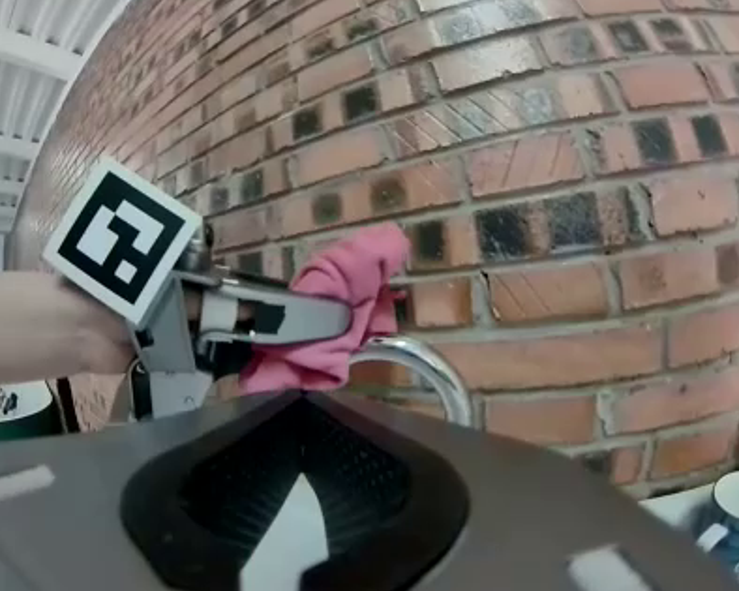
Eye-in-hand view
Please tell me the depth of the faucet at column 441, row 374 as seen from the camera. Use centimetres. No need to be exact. 21 centimetres
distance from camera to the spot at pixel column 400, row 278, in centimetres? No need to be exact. 30 centimetres
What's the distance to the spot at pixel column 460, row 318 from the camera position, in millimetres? 281 millimetres
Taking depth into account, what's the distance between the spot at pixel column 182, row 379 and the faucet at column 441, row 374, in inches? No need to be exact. 7 inches
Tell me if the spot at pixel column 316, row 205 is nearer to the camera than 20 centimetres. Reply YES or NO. NO
